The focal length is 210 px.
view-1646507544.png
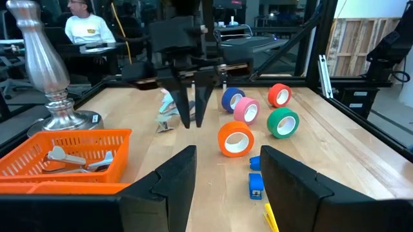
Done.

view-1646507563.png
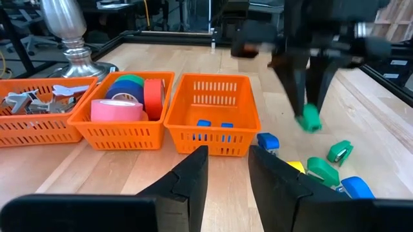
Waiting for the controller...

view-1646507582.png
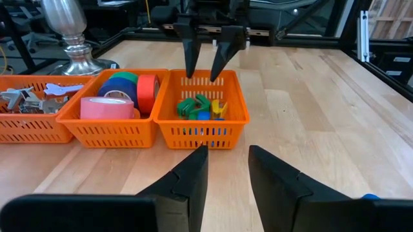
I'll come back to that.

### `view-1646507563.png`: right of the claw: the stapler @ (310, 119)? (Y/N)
Y

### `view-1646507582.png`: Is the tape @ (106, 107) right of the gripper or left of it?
Left, judging by the image.

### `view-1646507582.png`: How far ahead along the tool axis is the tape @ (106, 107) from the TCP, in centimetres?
15.2 cm ahead.

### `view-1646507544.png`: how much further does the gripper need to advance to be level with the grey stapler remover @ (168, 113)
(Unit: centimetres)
40.4 cm.

